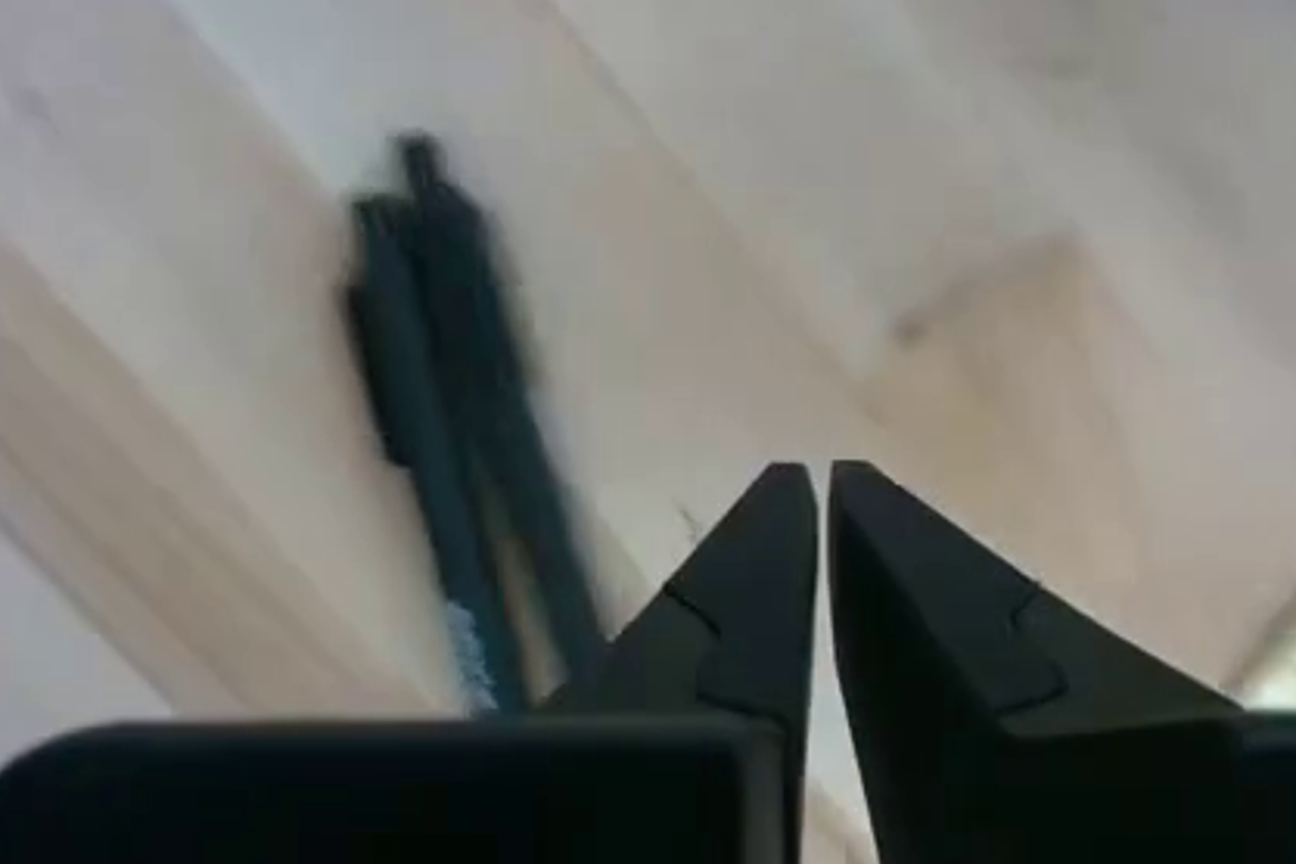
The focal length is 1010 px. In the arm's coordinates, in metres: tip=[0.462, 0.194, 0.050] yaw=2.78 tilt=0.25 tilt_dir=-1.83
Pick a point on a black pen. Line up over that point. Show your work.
Black pen: pixel (383, 296)
Going straight down, the gripper lands at: (818, 422)
Offset right in the picture: about -0.068 m
Offset up in the picture: about 0.020 m
Picture right, in the arm's axes = (cos(yaw), sin(yaw)) = (cos(2.78), sin(2.78)) = (-0.935, 0.354)
Picture up, in the arm's axes = (-sin(yaw), cos(yaw)) = (-0.354, -0.935)
Move = offset right * picture right + offset up * picture up = -0.068 * (-0.935, 0.354) + 0.020 * (-0.354, -0.935) = (0.057, -0.043) m
Goal = tip + move = (0.462, 0.194) + (0.057, -0.043) = (0.519, 0.151) m
Length of the move = sqrt(0.057^2 + (-0.043)^2) = 0.071 m
Lined up to begin with (within 0.02 m)? 0.071 >= 0.02, so no
